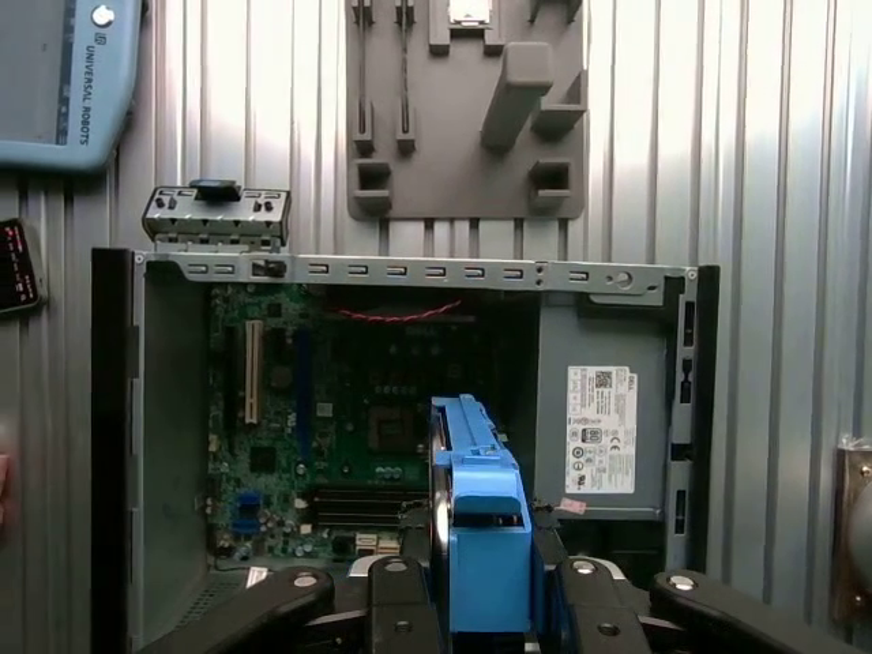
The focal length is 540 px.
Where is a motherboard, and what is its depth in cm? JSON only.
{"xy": [322, 387], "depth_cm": 46.3}
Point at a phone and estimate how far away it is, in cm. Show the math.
Pixel: (22, 292)
Edges: (22, 224), (22, 311)
Size in pixels = 311 - 224 = 87 px
Physical size ≈ 7.5 cm
Depth = focal length · physical size / size in pixels = 540 · 7.5 / 87 = 46.6 cm
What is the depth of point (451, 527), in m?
0.14
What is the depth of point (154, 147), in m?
0.47
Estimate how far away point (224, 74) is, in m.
0.47
